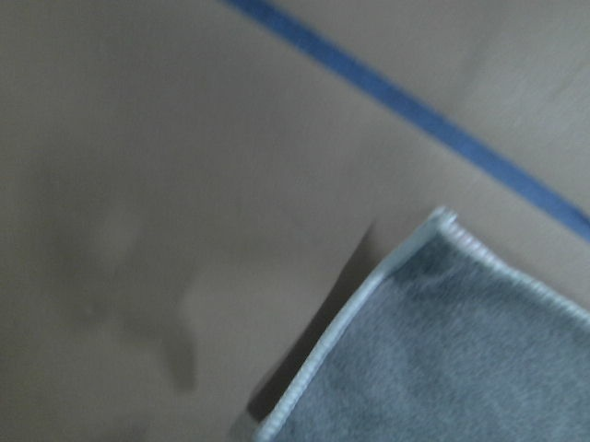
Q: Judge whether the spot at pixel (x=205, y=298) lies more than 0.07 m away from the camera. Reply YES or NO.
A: YES
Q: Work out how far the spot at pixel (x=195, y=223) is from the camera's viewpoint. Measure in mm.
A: 171 mm
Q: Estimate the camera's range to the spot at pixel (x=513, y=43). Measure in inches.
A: 7.0 in
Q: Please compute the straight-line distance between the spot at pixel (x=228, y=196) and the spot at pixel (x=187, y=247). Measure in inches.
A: 1.0 in
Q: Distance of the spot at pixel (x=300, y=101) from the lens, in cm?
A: 17.2 cm
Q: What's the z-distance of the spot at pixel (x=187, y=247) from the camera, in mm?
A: 172 mm
